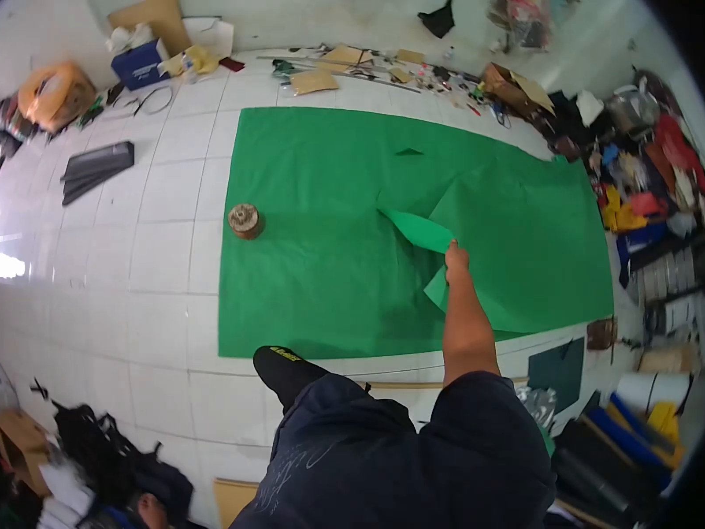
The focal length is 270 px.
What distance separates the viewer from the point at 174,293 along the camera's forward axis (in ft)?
3.756

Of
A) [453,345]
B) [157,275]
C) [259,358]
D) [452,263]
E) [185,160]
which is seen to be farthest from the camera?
[185,160]

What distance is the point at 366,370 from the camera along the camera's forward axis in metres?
1.183

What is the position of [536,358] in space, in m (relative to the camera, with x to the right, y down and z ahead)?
(1.185, 0.575, 1.347)

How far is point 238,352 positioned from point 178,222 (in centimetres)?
76.2

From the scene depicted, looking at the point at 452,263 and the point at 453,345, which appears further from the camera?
the point at 452,263

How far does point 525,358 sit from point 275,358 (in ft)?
5.234

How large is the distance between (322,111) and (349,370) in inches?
60.22

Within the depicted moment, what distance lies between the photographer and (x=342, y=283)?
1.298m

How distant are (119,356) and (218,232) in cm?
94.6

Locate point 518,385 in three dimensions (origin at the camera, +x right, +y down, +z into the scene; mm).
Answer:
(1119, 778, 1413)

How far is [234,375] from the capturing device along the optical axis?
1.106 m

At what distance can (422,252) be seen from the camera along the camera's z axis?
1.493 m

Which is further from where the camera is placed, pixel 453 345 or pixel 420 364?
pixel 420 364

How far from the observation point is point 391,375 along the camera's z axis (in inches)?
44.69

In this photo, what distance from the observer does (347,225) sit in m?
1.377

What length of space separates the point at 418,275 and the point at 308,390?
1.049m

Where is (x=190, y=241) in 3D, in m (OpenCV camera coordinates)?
(-0.823, -0.119, 1.207)

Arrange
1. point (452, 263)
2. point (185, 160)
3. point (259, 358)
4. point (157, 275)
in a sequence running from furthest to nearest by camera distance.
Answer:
point (185, 160) → point (157, 275) → point (259, 358) → point (452, 263)

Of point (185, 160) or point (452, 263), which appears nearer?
point (452, 263)

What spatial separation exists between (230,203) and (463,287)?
1.225 metres

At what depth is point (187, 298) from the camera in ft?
3.835

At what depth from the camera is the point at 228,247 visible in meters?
1.253
